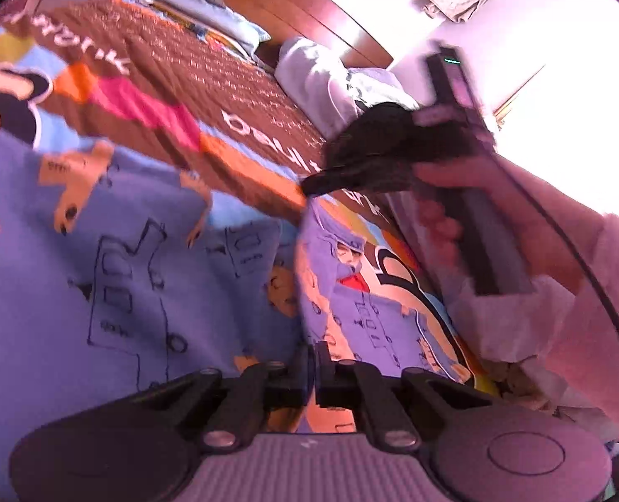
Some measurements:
depth of the wooden headboard seen at [306, 20]: 54 in
depth of the pants seen at [99, 277]: 4 in
depth of point [157, 218]: 6 in
depth of point [233, 213]: 10 in
depth of point [356, 324]: 11 in
depth of point [205, 350]: 5 in
